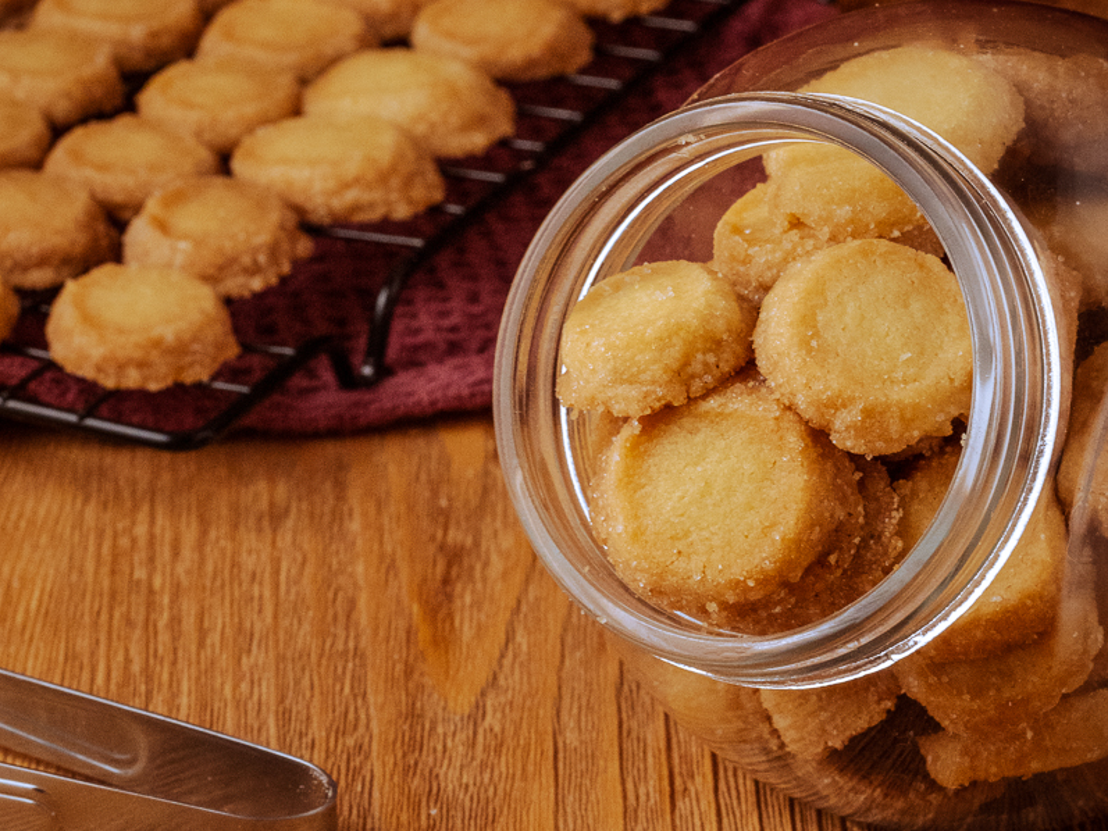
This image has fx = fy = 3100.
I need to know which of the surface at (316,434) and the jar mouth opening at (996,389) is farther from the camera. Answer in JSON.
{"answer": "surface at (316,434)"}

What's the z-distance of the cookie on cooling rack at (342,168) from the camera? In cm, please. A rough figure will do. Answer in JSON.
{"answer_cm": 71}

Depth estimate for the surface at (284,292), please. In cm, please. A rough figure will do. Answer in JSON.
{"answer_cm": 71}

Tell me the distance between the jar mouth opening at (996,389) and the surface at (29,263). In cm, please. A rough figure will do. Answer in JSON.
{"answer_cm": 29}

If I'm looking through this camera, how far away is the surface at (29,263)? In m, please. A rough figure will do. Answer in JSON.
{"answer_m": 0.69}

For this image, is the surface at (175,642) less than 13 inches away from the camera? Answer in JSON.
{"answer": false}

